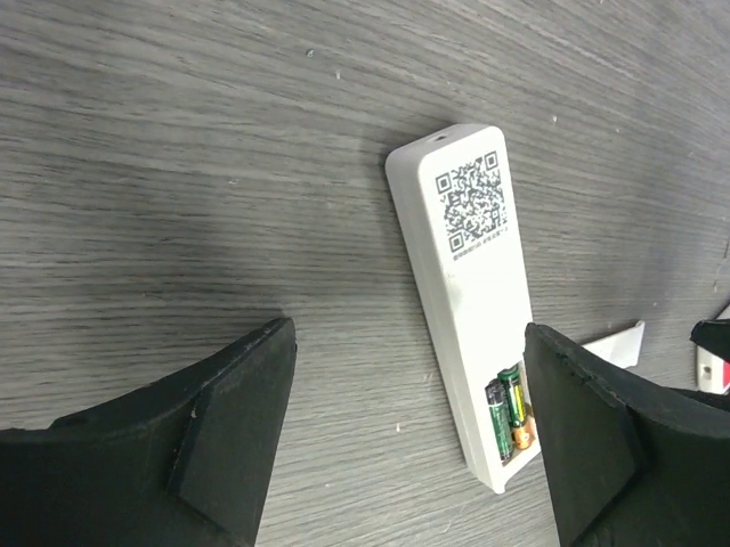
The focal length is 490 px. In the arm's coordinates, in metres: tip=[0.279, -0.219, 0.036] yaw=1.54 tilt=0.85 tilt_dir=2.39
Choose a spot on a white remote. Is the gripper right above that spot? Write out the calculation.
White remote: at (463, 285)
Going straight down, the gripper lands at: (364, 313)
Gap right in the image ≈ 0.025 m
Gap up in the image ≈ 0.011 m
Image right, in the arm's axes = (cos(yaw), sin(yaw)) = (cos(1.54), sin(1.54)) = (0.031, 1.000)
Image up, in the arm's axes = (-sin(yaw), cos(yaw)) = (-1.000, 0.031)
Move = gap right × image right + gap up × image up = 0.025 × (0.031, 1.000) + 0.011 × (-1.000, 0.031) = (-0.010, 0.025) m
Target = tip + move = (0.279, -0.219) + (-0.010, 0.025) = (0.269, -0.194) m
Distance to move = √((-0.010)² + 0.025²) = 0.027 m
Lined up (within 0.02 m)? 0.027 ≥ 0.02, so no
